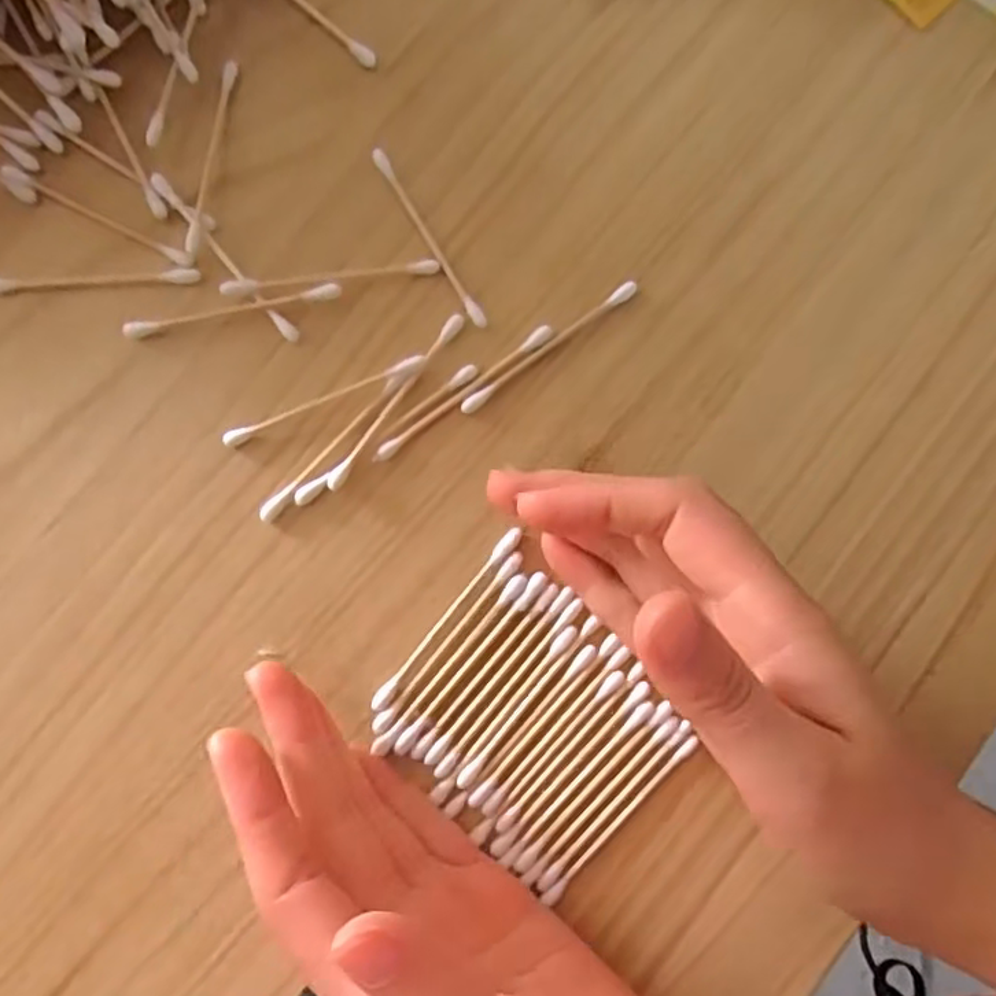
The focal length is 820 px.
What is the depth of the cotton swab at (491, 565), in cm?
26.3
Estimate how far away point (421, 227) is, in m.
0.272
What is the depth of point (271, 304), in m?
0.267
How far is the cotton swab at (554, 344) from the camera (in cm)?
27.1
